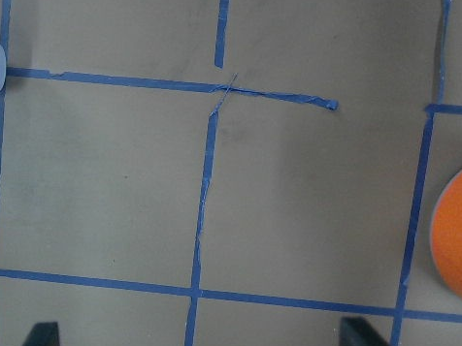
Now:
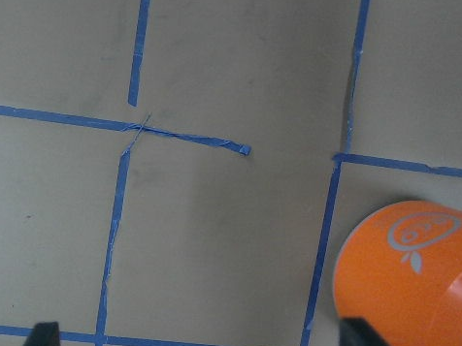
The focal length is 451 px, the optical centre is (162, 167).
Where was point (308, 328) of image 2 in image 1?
[404, 283]
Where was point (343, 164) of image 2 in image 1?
[436, 115]
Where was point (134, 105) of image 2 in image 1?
[220, 66]
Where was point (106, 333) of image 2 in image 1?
[200, 287]
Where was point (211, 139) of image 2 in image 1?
[297, 95]
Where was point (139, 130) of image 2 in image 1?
[226, 90]
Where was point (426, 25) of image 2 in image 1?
out of view
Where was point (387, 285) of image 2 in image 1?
out of view
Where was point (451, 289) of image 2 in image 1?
out of view
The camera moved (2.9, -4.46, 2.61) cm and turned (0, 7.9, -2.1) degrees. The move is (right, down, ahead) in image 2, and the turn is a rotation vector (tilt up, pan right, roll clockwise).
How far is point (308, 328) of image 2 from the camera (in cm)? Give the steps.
Match in image 1: (404, 283)
Lens distortion: small
With the camera's turn undone = (404, 283) rotated by (0, -7.9, 2.1) degrees = (325, 283)
Disparity in y = 283 − 328 = -45 px
Pixels from centre = 283 − 167 = 116 px
Depth = (focal length × move down − pixels from centre × move ahead) ÷ disparity = (451 × (-4.46) − 116 × 2.61) ÷ (-45) = (-2011.46 − 302.76) ÷ (-45) = -2314.22 ÷ (-45) = 51.4 cm
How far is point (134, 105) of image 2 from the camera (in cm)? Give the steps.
Match in image 1: (220, 66)
Lens distortion: small
With the camera's turn undone = (220, 66) rotated by (0, -7.9, 2.1) degrees = (161, 68)
Disparity in y = 68 − 105 = -37 px
Pixels from centre = 68 − 167 = -99 px
Depth = (focal length × move down − pixels from centre × move ahead) ÷ disparity = (451 × (-4.46) − (-99) × 2.61) ÷ (-37) = (-2011.46 − (-258.39)) ÷ (-37) = -1753.07 ÷ (-37) = 47.4 cm
